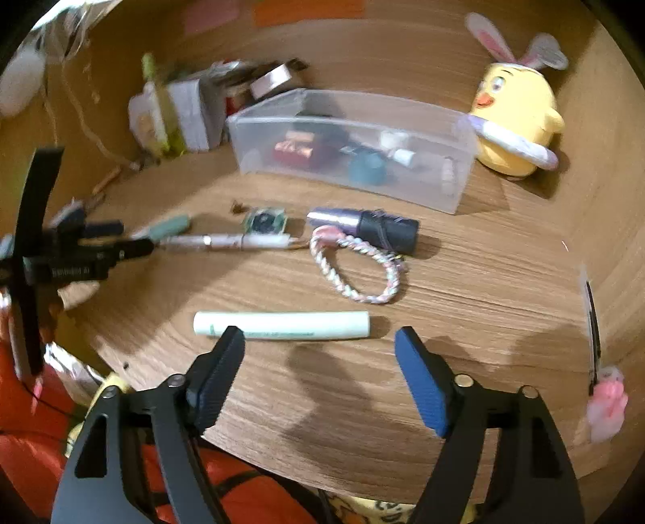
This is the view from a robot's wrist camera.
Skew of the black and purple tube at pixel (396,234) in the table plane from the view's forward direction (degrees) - 62°
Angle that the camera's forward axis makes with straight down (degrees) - 42°
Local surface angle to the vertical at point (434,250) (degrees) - 90°
